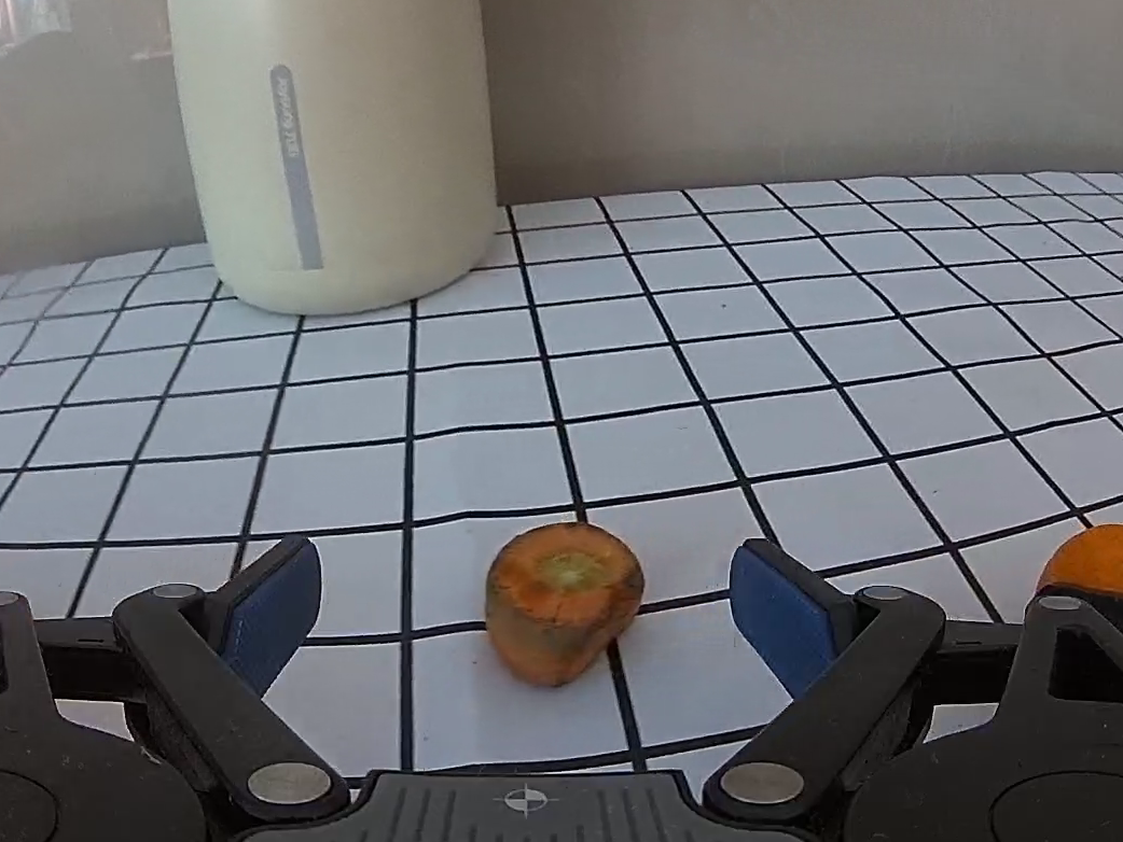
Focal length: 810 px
[request] Measuring each object's horizontal distance from the right edge of the image, which is farther, the carrot stub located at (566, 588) or the small orange located at (1117, 558)?
[reply] the carrot stub
[request] From the middle of the image, which direction, left or right, should a sideways sweep go so that it meets the small orange located at (1117, 558) on its way to the border?
[reply] right
